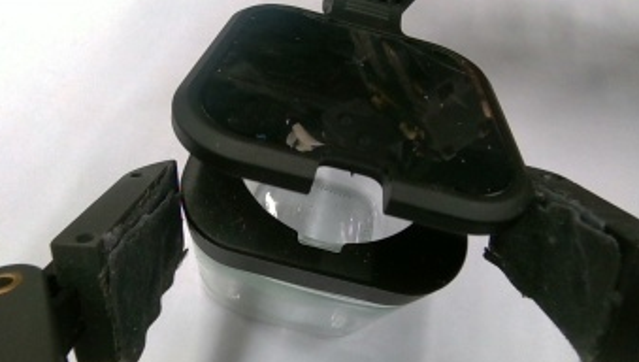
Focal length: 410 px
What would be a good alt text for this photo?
Two dark gripper jaws sit on either side of a clear container with a black top and a raised lid.
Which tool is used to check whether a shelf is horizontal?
A spirit level
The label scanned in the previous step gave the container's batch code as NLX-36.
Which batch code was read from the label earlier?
NLX-36
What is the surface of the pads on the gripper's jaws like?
The pads are dark and look rough and uneven, with ragged edges.
What's the z-distance of the hinged black lid located at (347, 108) from the camera? Answer in centimetres.
about 8.1 centimetres
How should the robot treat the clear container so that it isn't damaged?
Grip it gently and evenly from both sides, since the clear body could crack if squeezed too hard.
What's the as-the-crow-flies distance from the spot at (98, 57) to the hinged black lid located at (347, 108)? Answer in centimetres.
about 18.5 centimetres
